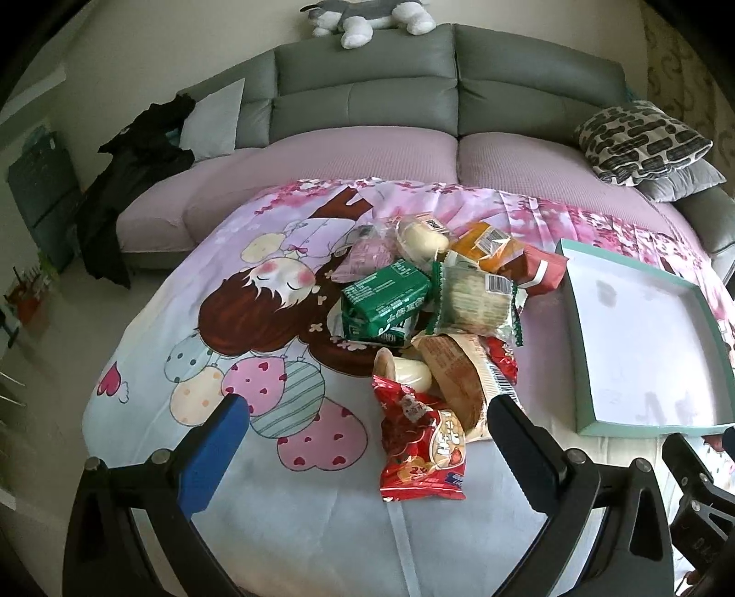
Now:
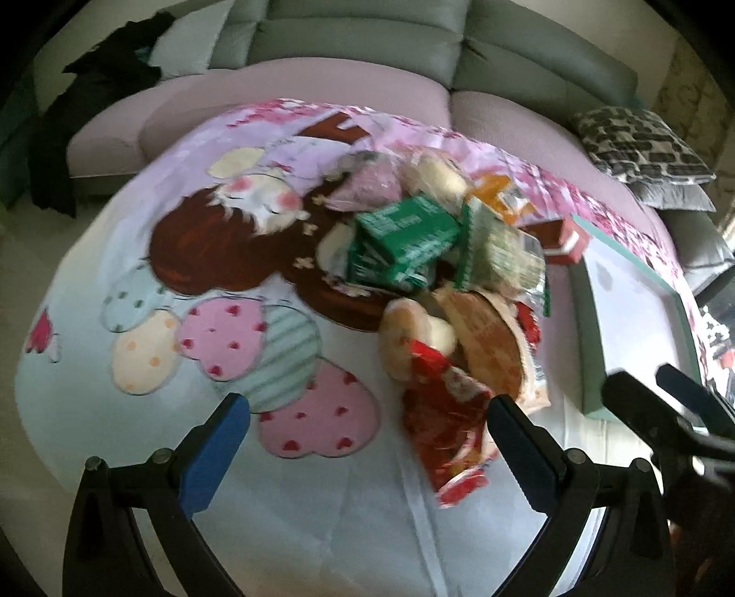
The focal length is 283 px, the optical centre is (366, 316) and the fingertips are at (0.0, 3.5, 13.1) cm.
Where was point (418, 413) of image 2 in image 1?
[396, 436]
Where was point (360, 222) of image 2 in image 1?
[344, 292]
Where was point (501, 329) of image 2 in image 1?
[464, 363]
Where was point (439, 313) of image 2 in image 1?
[417, 356]
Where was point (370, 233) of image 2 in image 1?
[350, 301]
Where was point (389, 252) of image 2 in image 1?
[365, 314]
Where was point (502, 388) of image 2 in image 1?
[470, 411]
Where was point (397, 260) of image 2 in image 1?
[371, 319]
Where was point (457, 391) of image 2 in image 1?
[409, 413]
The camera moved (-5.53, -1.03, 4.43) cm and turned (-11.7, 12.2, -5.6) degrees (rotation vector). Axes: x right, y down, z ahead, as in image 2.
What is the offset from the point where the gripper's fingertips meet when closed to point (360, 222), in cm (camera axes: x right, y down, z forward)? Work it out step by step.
Same point in image 1: (344, 292)
Lens distortion: small
Without the rotation = (344, 292) rotated by (11.7, -12.2, 5.6) degrees = (285, 224)
Parallax in x = 285 - 360 = -75 px
Pixels from centre = 285 - 366 = -81 px
Depth = (focal length × move right - pixels from centre × move ahead) / parallax = (283 × (-5.53) - (-81) × 4.43) / (-75) = (-1564.99 - (-358.83)) / (-75) = -1206.16 / (-75) = 16.1 cm
Right of the camera ≈ -0.3 cm
Down from the camera ≈ -5.5 cm
Offset = (right, down, depth) - fingertips = (-0.3, -5.5, 16.1) - (0.0, 3.5, 13.1) = (-0.3, -9.0, 3.0) cm
Would the fingertips close on that exact spot? no
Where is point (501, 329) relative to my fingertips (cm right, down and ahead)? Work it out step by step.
Same point in image 1: (464, 363)
Lens distortion: small
Without the rotation = (464, 363) rotated by (11.7, -12.2, 5.6) degrees = (397, 310)
Parallax in x = 397 - 501 = -104 px
Pixels from centre = 397 - 366 = 31 px
Depth = (focal length × move right - pixels from centre × move ahead) / parallax = (283 × (-5.53) - 31 × 4.43) / (-104) = (-1564.99 - 137.33) / (-104) = -1702.32 / (-104) = 16.4 cm
Right of the camera ≈ 8.6 cm
Down from the camera ≈ 0.9 cm
Offset = (right, down, depth) - fingertips = (8.6, 0.9, 16.4) - (0.0, 3.5, 13.1) = (8.6, -2.6, 3.3) cm
Would the fingertips close on that exact spot? no
